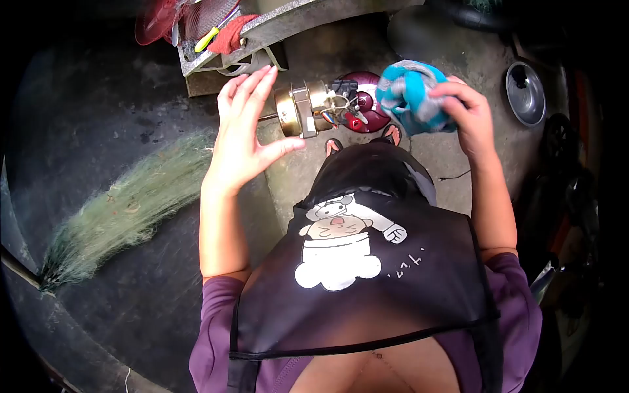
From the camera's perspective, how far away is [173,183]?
0.739 metres

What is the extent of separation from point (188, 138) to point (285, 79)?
76.3cm

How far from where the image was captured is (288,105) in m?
0.250

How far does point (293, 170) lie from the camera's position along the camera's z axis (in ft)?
5.107

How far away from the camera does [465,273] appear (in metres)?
0.145

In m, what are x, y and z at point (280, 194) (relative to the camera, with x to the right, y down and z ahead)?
(-0.229, -0.064, 1.759)

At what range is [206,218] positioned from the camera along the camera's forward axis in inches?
11.09

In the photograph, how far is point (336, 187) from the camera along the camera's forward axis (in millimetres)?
405

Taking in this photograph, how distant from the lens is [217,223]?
278 millimetres

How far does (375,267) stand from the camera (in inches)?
7.42

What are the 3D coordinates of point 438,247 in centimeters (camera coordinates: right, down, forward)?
(13.7, 4.7, 17.3)

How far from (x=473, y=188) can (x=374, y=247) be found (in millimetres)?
233

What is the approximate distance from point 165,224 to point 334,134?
3.790 ft

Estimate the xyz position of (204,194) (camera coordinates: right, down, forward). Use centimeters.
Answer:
(-15.0, -1.2, 26.9)

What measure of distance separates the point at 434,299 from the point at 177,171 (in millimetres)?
924

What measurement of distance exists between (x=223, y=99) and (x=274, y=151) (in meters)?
0.103

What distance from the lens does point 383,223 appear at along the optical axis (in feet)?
0.715

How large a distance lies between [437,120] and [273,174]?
1500 millimetres
